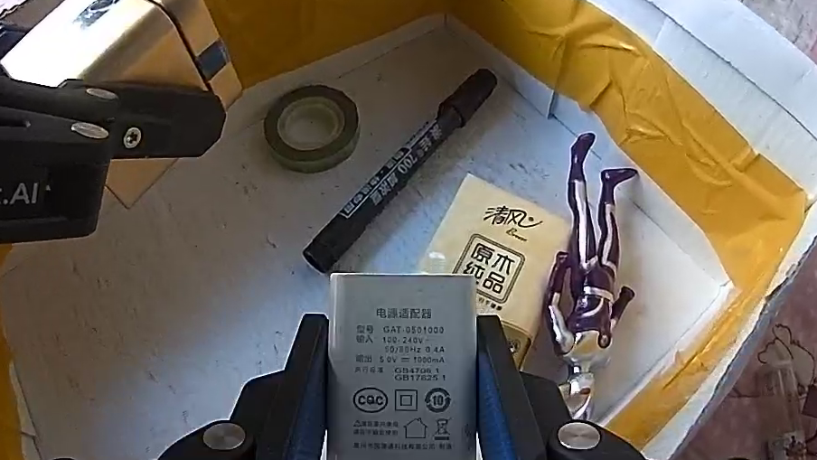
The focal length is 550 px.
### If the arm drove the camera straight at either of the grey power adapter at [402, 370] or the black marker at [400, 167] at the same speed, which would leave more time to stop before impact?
the black marker

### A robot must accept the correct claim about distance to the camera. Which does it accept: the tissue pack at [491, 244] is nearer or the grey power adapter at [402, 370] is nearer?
the grey power adapter is nearer

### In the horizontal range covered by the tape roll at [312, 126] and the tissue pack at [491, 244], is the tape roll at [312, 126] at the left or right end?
left

